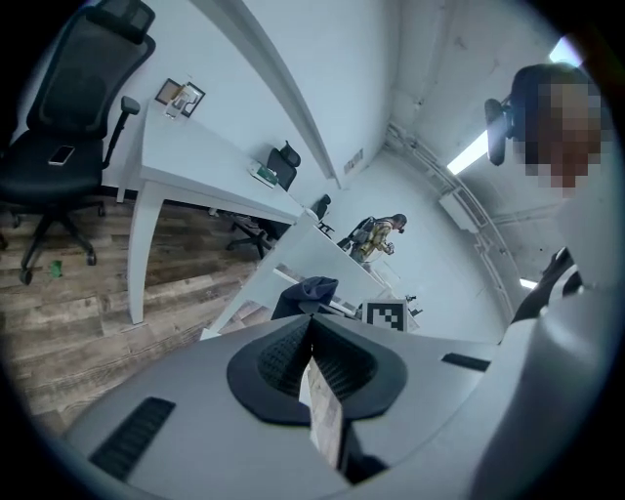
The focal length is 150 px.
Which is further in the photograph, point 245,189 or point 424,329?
point 424,329

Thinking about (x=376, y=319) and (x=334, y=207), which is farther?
(x=334, y=207)

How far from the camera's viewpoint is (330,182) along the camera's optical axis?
9.469 feet

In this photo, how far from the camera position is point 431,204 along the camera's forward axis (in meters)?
2.712

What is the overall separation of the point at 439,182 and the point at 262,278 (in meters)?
3.991

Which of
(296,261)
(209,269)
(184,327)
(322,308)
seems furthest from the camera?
(209,269)

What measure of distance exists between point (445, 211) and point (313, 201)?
9.981 ft

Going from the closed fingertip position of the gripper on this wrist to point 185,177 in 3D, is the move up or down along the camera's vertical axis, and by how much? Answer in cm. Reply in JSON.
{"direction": "up", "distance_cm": 18.3}

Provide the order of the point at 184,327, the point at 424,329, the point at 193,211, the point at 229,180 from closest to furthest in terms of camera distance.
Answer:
the point at 229,180, the point at 184,327, the point at 193,211, the point at 424,329

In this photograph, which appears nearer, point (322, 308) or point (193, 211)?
point (322, 308)

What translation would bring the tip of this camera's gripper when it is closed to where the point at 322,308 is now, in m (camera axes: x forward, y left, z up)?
(0.124, -0.012, -0.050)

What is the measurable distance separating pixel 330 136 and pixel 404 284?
3.255 metres

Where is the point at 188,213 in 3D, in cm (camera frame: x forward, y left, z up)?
(114.2, 115.7, 31.3)

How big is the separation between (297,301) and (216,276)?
965 mm

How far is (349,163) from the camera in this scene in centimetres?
252.9

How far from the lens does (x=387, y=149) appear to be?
2.920 metres

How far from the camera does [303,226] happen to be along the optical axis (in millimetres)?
262

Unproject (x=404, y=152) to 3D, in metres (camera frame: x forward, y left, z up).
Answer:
(2.594, -2.072, 2.069)

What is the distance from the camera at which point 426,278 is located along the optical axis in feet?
9.176

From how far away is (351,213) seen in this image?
10.904ft

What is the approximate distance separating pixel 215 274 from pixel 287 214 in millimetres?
770

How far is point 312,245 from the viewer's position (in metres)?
0.284

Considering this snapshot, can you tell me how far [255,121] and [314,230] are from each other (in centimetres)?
136.0

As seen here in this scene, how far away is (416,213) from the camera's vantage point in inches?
111.88

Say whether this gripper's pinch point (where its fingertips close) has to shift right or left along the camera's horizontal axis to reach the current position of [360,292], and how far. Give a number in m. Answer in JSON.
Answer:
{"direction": "right", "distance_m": 0.130}

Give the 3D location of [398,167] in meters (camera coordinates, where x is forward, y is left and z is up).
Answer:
(2.903, -2.064, 1.854)

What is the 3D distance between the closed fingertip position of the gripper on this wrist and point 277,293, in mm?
228
